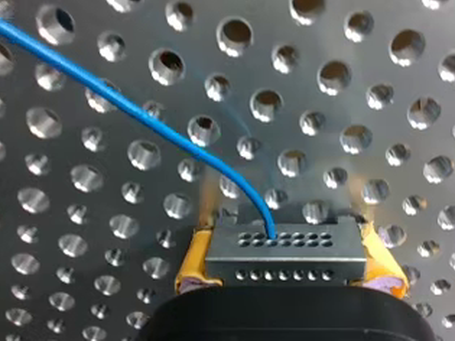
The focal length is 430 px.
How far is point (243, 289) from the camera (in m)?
0.084
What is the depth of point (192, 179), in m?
0.136
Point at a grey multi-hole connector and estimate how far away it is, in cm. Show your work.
Pixel: (314, 256)
Opposite edges: (208, 252), (363, 250)
Size in the image = sqrt((363 - 208)^2 + (252 - 250)^2) = 155 px
Physical size ≈ 4.1 cm
Depth = focal length * physical size / size in the image = 430 * 4.1 / 155 = 11.4 cm
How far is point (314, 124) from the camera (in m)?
0.129
